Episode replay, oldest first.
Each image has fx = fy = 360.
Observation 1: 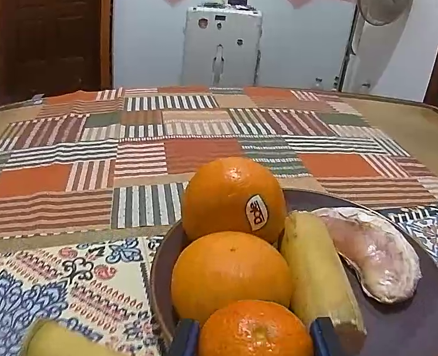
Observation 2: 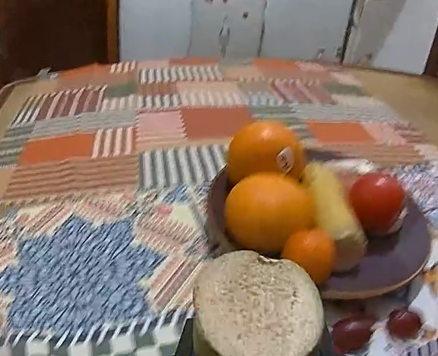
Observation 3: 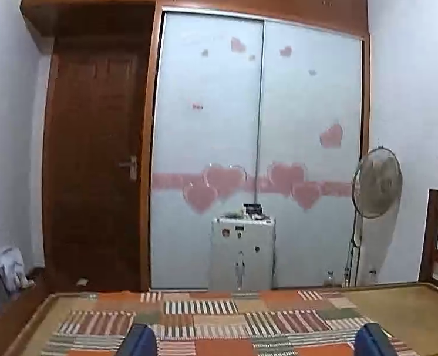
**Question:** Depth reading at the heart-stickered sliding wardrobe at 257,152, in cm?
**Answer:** 242 centimeters

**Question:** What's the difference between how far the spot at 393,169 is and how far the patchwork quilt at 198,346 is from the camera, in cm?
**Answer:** 96 centimeters

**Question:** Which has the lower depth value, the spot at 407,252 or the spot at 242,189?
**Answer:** the spot at 407,252

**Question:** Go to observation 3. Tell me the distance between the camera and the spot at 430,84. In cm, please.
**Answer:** 180 centimeters

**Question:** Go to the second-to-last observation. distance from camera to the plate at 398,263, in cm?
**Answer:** 25 centimeters

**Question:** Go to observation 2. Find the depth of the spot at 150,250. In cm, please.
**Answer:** 29 centimeters

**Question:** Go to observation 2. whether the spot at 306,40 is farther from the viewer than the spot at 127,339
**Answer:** yes

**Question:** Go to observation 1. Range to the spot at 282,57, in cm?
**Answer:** 214 centimeters

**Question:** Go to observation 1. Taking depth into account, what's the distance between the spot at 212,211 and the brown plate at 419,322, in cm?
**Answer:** 15 centimeters

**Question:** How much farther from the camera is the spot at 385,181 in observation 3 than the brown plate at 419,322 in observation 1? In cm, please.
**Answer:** 178 centimeters

